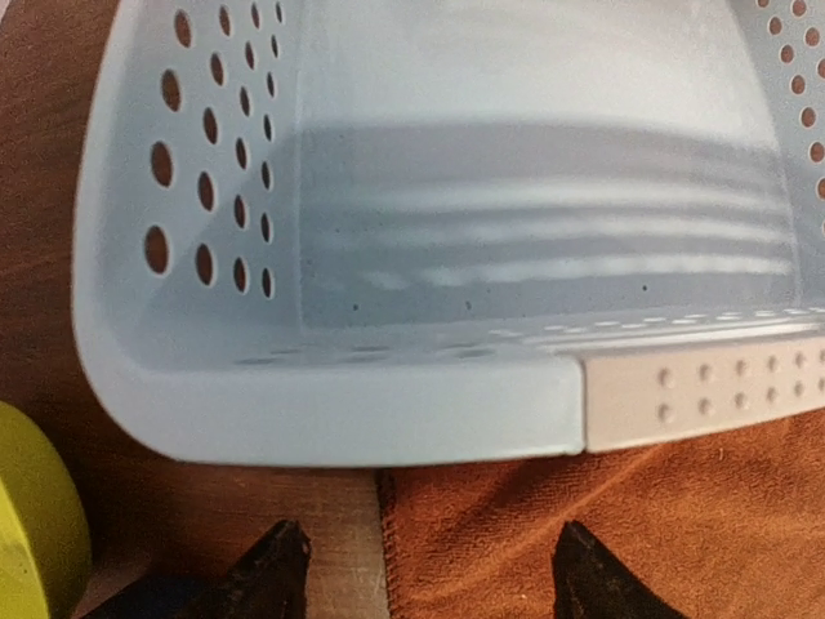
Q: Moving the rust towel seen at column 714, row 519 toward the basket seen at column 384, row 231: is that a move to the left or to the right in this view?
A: Left.
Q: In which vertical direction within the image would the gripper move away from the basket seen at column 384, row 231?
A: Down.
